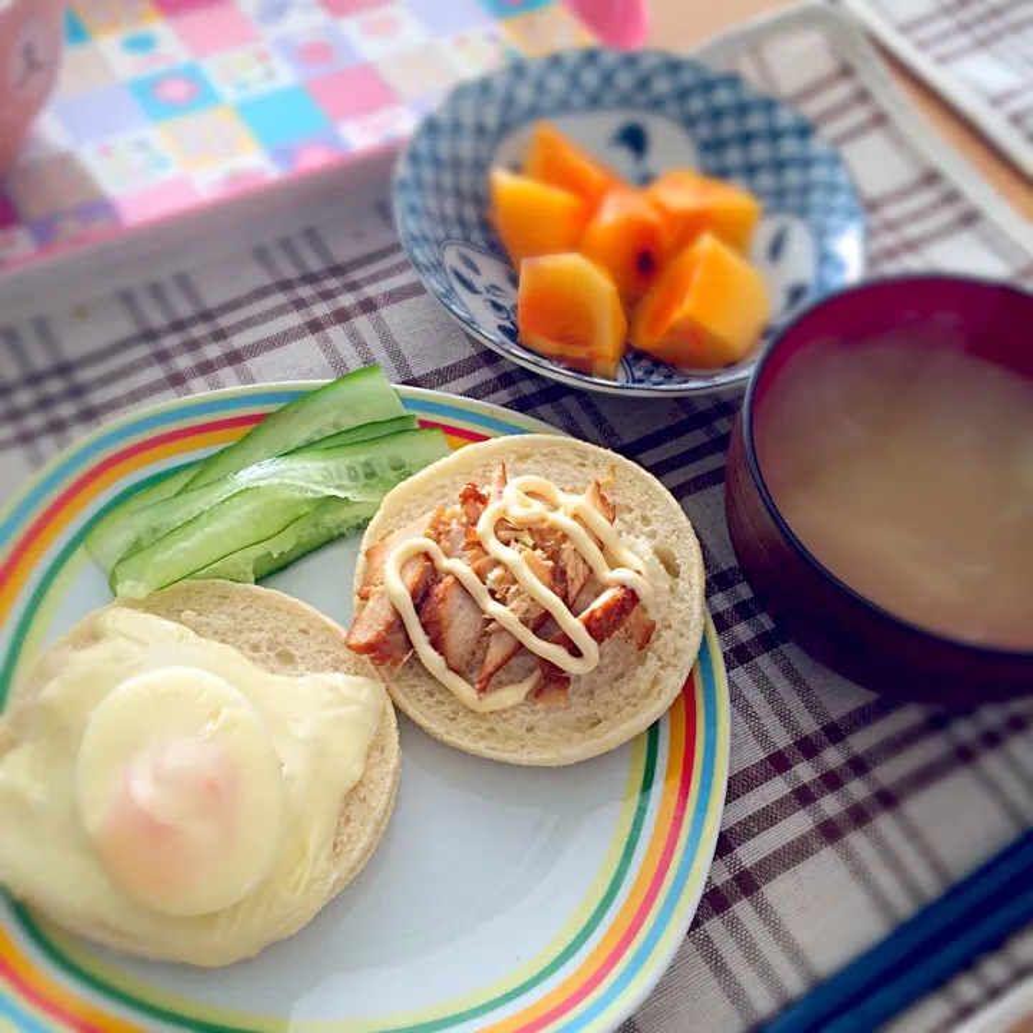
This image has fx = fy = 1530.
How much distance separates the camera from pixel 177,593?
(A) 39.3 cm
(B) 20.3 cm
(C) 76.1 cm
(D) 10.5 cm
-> A
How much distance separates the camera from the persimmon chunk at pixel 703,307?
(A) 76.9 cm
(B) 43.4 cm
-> B
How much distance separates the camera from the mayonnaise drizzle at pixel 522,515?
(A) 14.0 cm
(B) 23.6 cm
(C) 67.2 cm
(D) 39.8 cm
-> D
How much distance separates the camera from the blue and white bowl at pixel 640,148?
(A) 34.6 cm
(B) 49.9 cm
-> B
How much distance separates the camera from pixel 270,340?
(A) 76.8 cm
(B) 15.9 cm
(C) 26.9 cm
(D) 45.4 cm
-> D
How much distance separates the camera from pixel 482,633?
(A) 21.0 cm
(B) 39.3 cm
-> B
